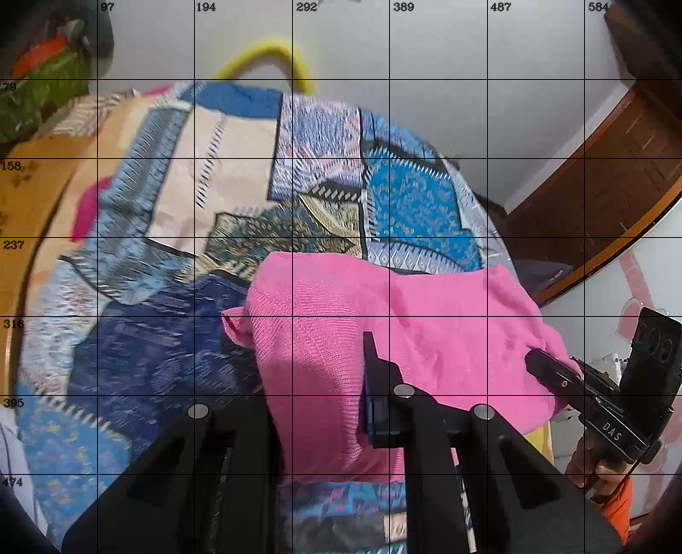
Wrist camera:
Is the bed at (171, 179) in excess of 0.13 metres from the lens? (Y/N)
Y
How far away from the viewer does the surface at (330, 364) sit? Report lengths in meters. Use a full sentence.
The z-distance from the camera to the surface at (330, 364) is 0.087 metres.
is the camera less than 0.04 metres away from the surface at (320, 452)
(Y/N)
N
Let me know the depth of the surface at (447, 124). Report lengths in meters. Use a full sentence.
The surface at (447, 124) appears at a camera distance of 1.294 metres.
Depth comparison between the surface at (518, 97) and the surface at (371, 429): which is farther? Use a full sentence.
Between the surface at (518, 97) and the surface at (371, 429), the more distant from the lens is the surface at (518, 97).
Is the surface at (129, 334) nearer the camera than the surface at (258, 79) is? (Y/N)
Y
